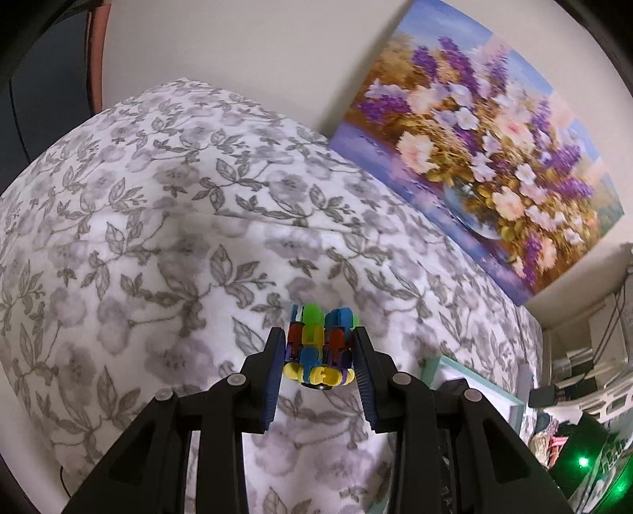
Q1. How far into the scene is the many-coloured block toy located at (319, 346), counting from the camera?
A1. 108 mm

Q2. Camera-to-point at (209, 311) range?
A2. 234 mm

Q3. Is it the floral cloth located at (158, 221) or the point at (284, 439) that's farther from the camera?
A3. The floral cloth located at (158, 221)

